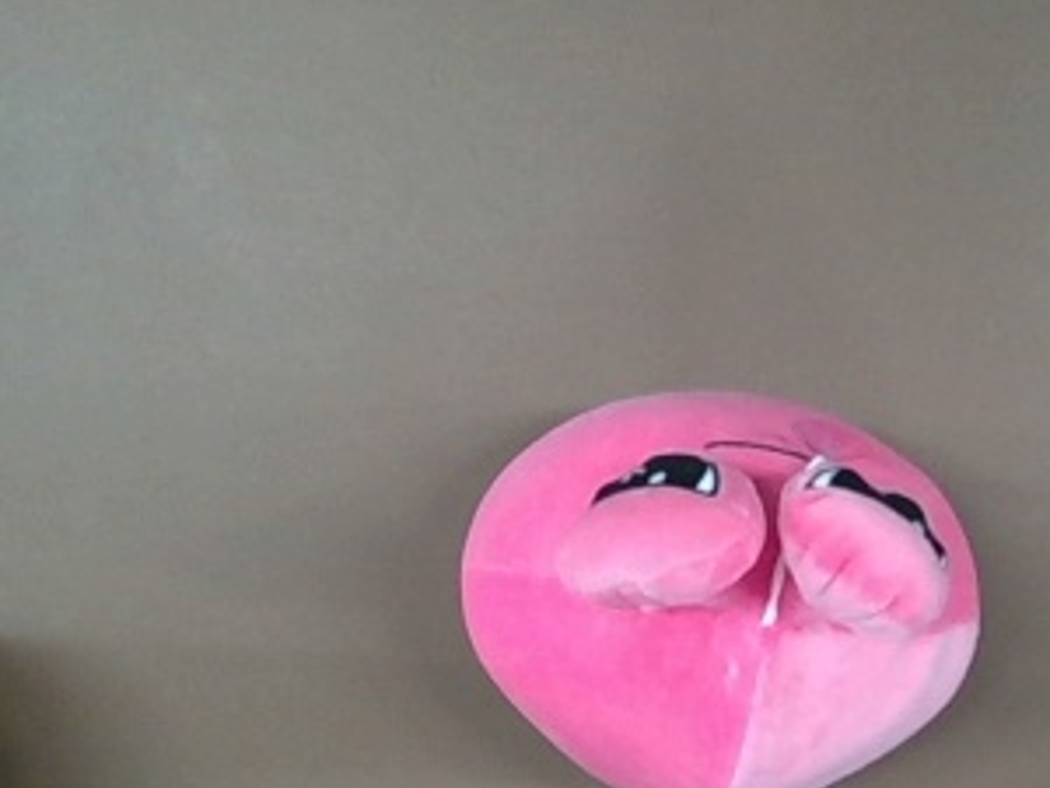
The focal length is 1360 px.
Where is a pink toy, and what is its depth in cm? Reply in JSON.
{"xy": [715, 590], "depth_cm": 37.3}
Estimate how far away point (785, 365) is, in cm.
54.7
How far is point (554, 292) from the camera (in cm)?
54.6
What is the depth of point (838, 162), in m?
0.537
